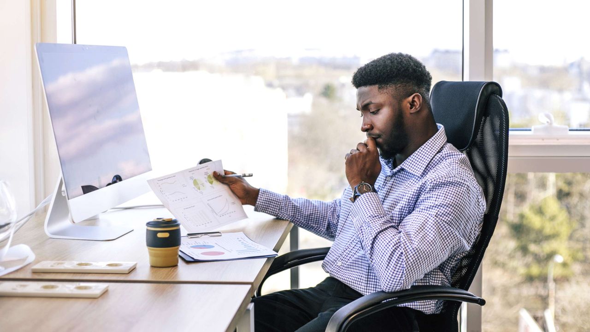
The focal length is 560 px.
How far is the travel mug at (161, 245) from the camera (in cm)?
131.5
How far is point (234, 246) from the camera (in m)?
1.48
